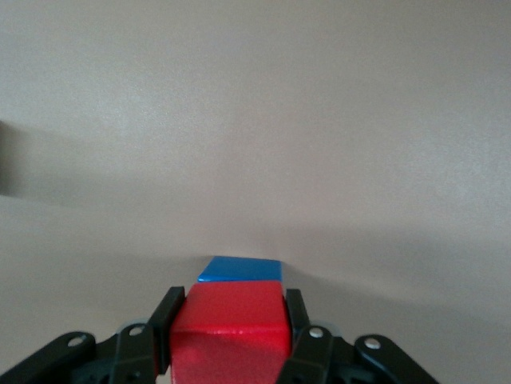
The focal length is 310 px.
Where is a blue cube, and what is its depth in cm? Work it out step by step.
Position in the image: (240, 270)
Endpoints: (204, 269), (281, 269)
Size in the image = 281 - 204 = 77 px
Physical size ≈ 5.3 cm
Distance = focal length · physical size / size in the image = 310 · 5.3 / 77 = 21.3 cm
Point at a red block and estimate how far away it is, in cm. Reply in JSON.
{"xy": [230, 330], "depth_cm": 12.9}
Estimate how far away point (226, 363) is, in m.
0.130
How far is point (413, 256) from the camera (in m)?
0.223
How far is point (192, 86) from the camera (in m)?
0.226
